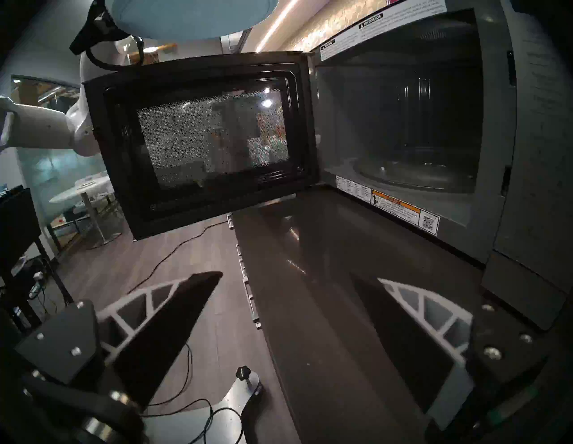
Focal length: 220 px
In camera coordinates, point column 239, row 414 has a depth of 70.6 centimeters.
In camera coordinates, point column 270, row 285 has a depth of 25.3 centimeters.
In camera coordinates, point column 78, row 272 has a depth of 191.7 centimeters.
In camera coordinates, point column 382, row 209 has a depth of 38.4 centimeters.
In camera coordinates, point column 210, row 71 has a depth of 36.1 centimeters.
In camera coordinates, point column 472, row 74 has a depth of 38.0 centimeters.
